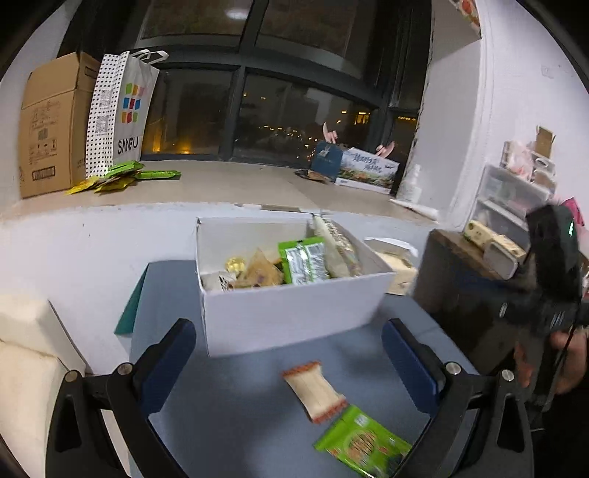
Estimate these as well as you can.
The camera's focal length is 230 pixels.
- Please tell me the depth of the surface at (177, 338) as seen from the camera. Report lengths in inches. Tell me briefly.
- 3.4 inches from the camera.
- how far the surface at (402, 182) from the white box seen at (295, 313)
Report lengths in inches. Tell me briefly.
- Close to 32.4 inches.
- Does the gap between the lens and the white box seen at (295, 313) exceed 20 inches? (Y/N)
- N
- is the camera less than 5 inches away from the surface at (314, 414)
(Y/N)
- N
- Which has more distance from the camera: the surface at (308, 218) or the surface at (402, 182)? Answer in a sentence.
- The surface at (402, 182) is further.
